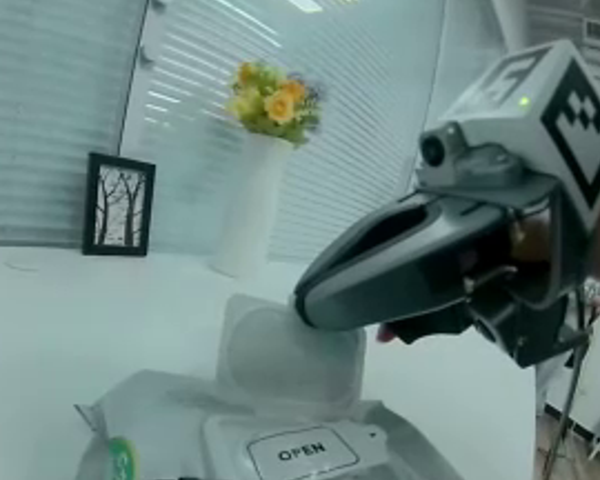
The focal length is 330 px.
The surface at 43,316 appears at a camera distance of 21.8 centimetres.
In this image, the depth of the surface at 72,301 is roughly 26.5 centimetres.
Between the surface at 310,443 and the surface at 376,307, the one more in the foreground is the surface at 310,443.
